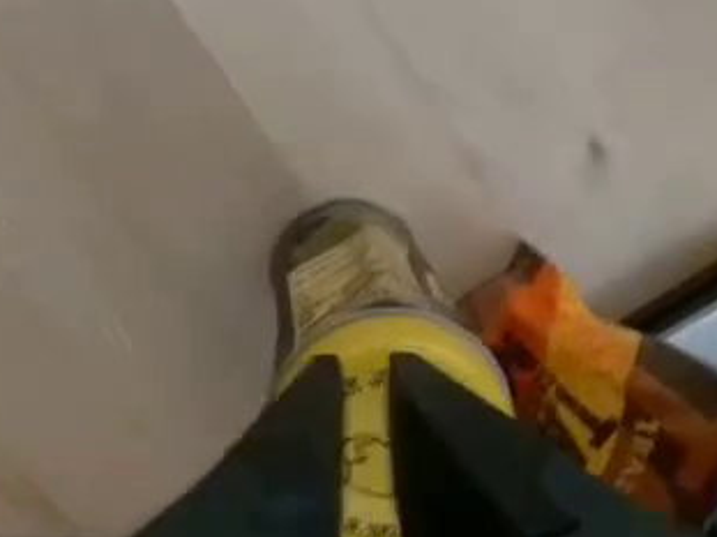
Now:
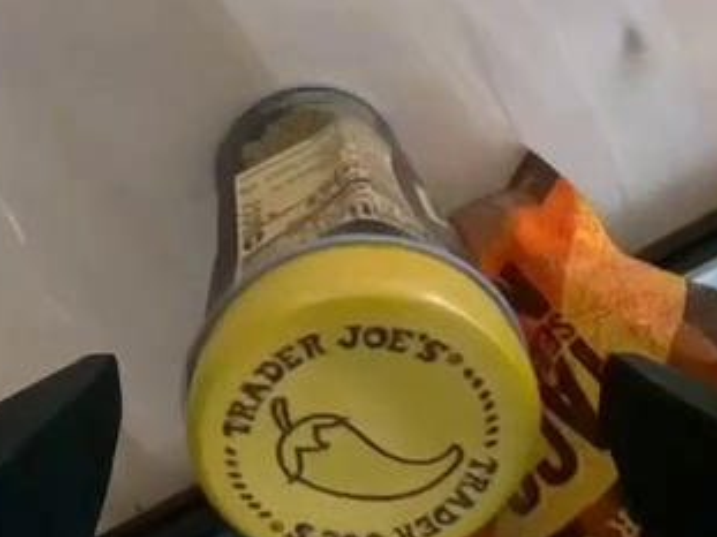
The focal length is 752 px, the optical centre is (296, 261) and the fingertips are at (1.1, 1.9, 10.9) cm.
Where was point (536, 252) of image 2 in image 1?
[527, 319]
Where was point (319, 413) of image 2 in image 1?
[357, 434]
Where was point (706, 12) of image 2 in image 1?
[652, 123]
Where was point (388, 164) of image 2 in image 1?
[404, 258]
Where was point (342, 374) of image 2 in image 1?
[372, 407]
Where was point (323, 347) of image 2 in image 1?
[358, 389]
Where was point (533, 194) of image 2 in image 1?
[527, 274]
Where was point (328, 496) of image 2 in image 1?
[371, 497]
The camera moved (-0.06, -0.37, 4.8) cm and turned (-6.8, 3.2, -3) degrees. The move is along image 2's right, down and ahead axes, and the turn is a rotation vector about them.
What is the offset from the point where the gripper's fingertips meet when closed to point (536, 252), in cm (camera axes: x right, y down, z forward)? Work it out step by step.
Match in image 1: (527, 319)
Lens distortion: small
With the camera's turn undone = (527, 319) rotated by (6.8, -3.2, 3) degrees = (480, 240)
Shift in x = 480 - 536 = -56 px
Pixels from centre = 480 - 296 = 184 px
Depth = (focal length * move right - pixels from centre * move ahead) / shift = (752 * (-0.06) - 184 * 4.8) / (-56) = (-45.12 - 883.2) / (-56) = -928.32 / (-56) = 16.6 cm
Right of the camera = (x - centre x) * depth / focal length = (536 - 296) * 16.6 / 752 = 5.3 cm
Down from the camera = (y - centre y) * depth / focal length = (252 - 261) * 16.6 / 752 = -0.2 cm
Offset = (right, down, depth) - fingertips = (5.3, -0.2, 16.6) - (1.1, 1.9, 10.9) = (4.2, -2.1, 5.7) cm
Between the fingers? no
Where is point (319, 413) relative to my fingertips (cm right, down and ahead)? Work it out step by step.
Match in image 1: (357, 434)
Lens distortion: small
With the camera's turn undone = (357, 434) rotated by (6.8, -3.2, 3) degrees = (307, 344)
Shift in y = 344 - 413 = -69 px
Pixels from centre = 344 - 261 = 83 px
Depth = (focal length * move down - pixels from centre * move ahead) / shift = (752 * (-0.37) - 83 * 4.8) / (-69) = (-278.24 - 398.4) / (-69) = -676.64 / (-69) = 9.8 cm
Right of the camera = (x - centre x) * depth / focal length = (319 - 296) * 9.8 / 752 = 0.3 cm
Down from the camera = (y - centre y) * depth / focal length = (413 - 261) * 9.8 / 752 = 2.0 cm
Offset = (right, down, depth) - fingertips = (0.3, 2.0, 9.8) - (1.1, 1.9, 10.9) = (-0.8, 0.1, -1.1) cm
Between the fingers? yes
